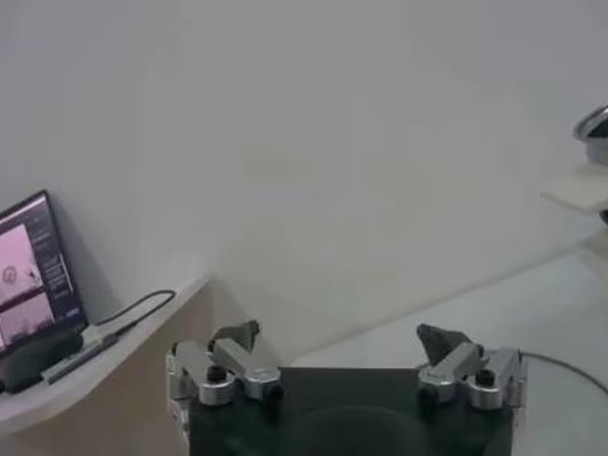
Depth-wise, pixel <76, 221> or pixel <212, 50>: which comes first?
pixel <212, 50>
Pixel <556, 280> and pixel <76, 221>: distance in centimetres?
77.7 centimeters
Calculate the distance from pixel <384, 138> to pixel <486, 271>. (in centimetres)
26.0 centimeters
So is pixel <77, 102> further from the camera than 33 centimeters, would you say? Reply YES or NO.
YES
